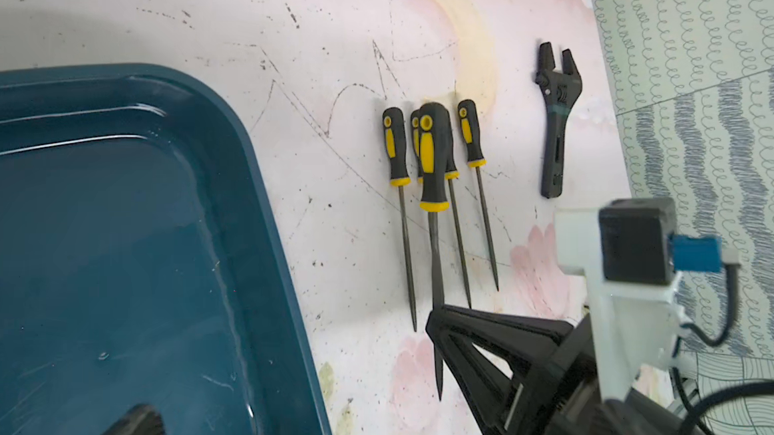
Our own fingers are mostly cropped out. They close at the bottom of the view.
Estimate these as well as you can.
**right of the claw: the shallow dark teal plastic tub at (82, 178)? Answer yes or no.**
No.

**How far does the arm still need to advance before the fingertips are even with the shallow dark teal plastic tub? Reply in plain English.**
Close to 15.4 centimetres.

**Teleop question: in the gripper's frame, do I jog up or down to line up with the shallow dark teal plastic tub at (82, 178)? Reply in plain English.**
You'd move down.

